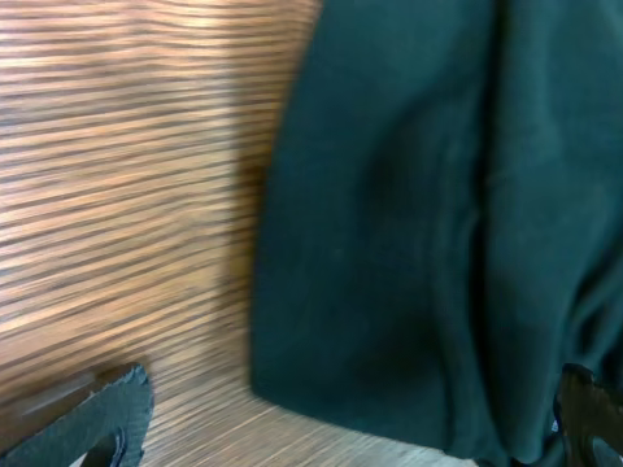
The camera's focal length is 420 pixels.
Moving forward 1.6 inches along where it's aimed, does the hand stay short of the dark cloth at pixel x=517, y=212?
Yes.
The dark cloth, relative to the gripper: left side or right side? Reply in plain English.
It's right for the dark cloth.
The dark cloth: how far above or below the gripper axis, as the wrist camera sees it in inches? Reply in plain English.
Looks like 0.8 inches up.
